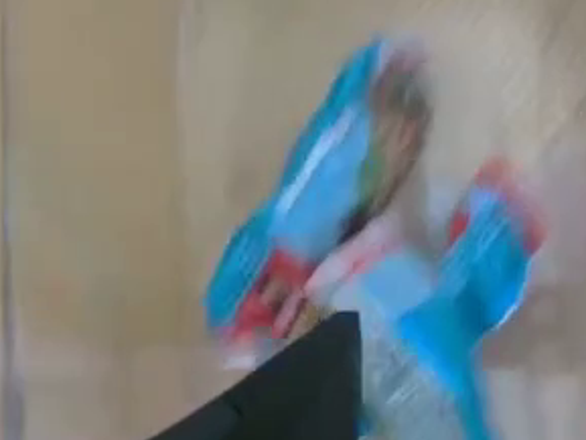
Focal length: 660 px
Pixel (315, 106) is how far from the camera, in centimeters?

23.8 centimeters

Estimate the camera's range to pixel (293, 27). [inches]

9.5 inches

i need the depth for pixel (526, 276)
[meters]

0.190 meters

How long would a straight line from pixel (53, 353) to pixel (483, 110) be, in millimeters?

177 millimeters

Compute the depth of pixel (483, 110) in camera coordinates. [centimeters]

22.5 centimeters

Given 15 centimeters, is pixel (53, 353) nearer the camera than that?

no

